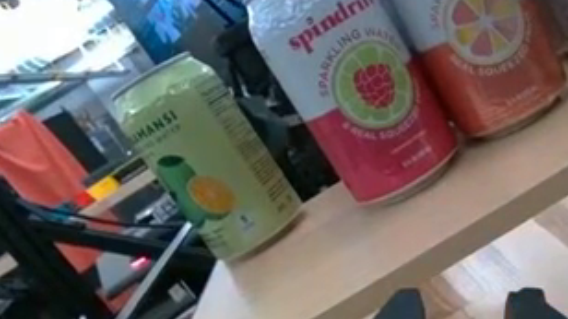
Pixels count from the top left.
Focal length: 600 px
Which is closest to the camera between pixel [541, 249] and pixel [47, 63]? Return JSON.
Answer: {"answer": "pixel [541, 249]"}
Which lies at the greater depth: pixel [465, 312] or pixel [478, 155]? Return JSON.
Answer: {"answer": "pixel [465, 312]"}
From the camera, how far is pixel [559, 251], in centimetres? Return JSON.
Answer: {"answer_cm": 44.0}
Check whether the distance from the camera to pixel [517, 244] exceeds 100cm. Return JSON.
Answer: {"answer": false}
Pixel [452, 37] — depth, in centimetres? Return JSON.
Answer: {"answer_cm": 29.3}
